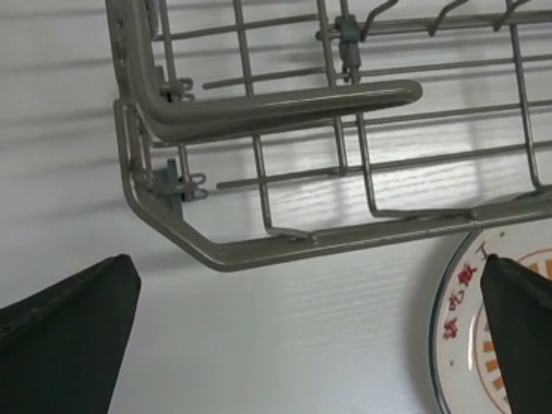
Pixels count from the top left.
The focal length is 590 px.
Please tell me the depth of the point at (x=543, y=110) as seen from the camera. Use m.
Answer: The point at (x=543, y=110) sits about 0.377m away.
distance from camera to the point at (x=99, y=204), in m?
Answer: About 0.344m from the camera.
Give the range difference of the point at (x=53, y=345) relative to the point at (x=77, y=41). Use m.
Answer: -0.233m.
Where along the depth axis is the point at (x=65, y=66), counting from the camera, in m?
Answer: 0.343m, roughly.
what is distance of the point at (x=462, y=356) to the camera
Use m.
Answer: 0.367m from the camera.
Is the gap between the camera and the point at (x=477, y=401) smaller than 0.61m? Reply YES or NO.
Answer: YES
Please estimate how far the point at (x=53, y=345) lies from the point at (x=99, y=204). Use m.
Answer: That's roughly 0.242m.
